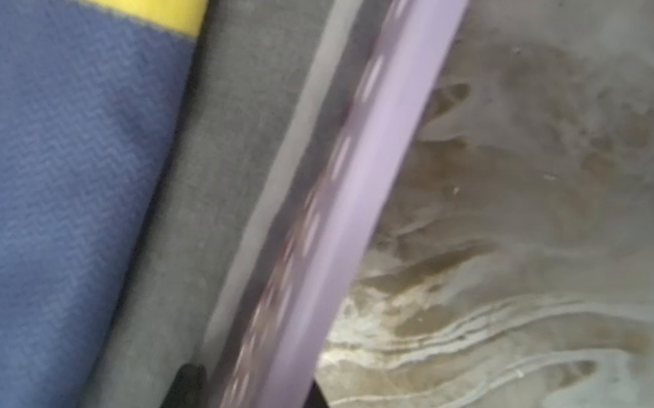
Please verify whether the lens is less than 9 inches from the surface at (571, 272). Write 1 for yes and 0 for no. 1
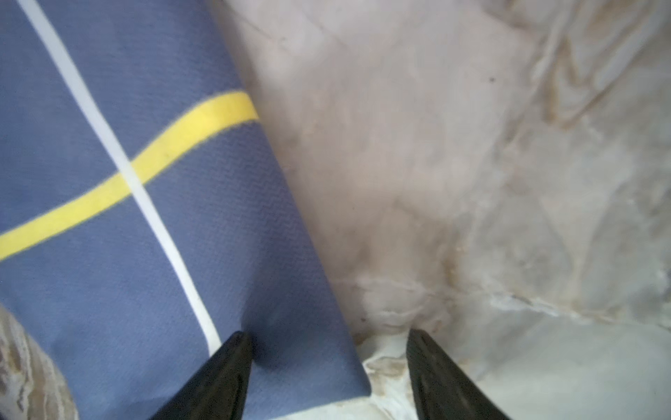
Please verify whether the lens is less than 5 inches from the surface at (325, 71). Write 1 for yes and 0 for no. 1
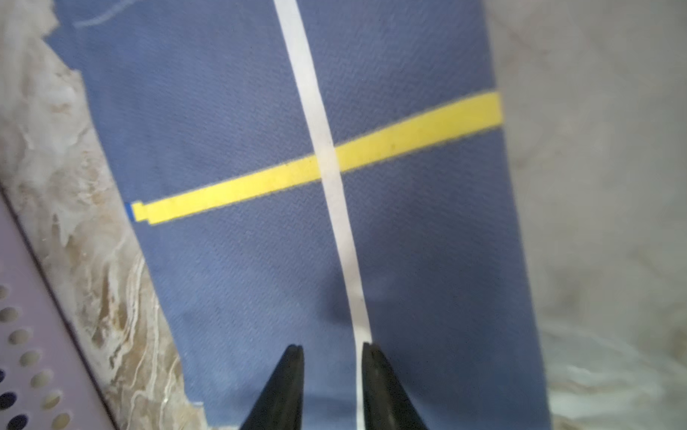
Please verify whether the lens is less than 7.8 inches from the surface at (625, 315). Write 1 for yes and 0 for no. 1
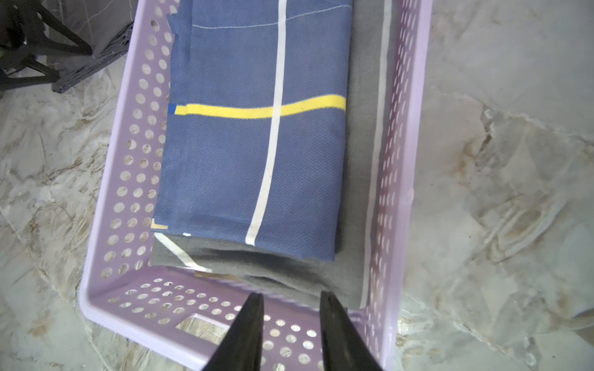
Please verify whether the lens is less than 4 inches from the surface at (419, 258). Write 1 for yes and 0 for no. 0
